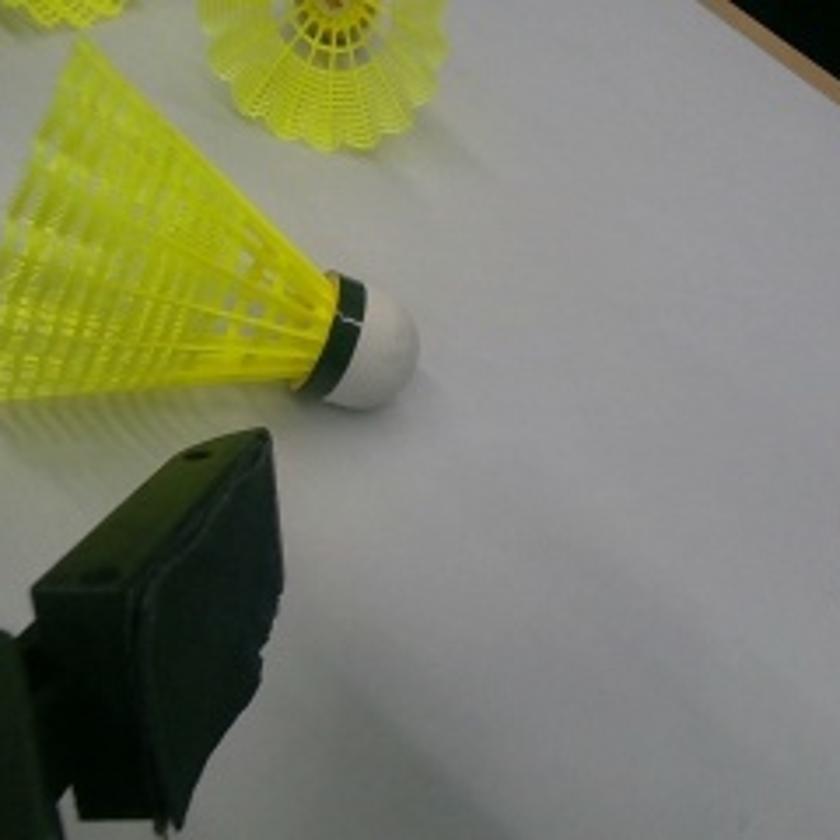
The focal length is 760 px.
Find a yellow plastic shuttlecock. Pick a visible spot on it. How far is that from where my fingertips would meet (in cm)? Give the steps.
Where the fingertips would meet: at (558, 478), depth ~ 11.2 cm
Yellow plastic shuttlecock: at (152, 292), depth ~ 12.4 cm
Ahead = object depth - fingertip depth = 12.4 - 11.2 = 1.2 cm
Right of the fingertips ~ -6.5 cm
Down from the fingertips ~ -3.0 cm
Straight-line distance = sqrt(ahead**2 + right**2 + down**2) = sqrt(1.2**2 + (-6.5)**2 + (-3.0)**2) = 7.3 cm
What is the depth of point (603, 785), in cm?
14.2
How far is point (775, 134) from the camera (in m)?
0.335
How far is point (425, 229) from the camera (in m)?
0.215
